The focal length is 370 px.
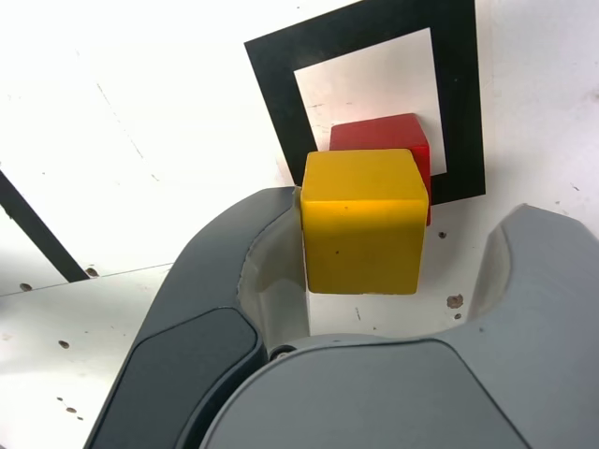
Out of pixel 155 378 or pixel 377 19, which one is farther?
pixel 377 19

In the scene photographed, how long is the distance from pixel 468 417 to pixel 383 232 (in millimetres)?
65

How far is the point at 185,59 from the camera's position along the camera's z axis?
0.563ft

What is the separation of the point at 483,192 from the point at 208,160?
0.489ft

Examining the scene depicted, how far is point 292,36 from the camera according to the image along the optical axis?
162 mm

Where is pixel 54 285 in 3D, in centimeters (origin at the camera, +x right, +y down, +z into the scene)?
(-18.3, 4.6, 27.3)

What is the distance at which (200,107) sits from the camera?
0.184m

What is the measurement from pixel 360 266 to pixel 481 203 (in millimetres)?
117

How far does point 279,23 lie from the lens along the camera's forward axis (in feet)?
0.522

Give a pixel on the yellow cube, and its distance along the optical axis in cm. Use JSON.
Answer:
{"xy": [362, 224], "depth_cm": 10.9}

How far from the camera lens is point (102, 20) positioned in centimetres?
16.6

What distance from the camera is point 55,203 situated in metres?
0.228

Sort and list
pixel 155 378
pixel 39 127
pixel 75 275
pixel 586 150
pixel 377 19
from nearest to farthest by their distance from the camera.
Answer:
pixel 155 378, pixel 377 19, pixel 586 150, pixel 39 127, pixel 75 275

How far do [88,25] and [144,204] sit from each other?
9.6 centimetres

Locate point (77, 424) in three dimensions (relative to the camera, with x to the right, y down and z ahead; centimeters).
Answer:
(-24.1, 21.9, 39.7)

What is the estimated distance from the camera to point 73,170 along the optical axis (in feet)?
0.700

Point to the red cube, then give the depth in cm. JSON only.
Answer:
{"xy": [378, 136], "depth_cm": 16.0}

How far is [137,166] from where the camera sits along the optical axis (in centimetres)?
20.7

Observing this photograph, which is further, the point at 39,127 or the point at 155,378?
the point at 39,127
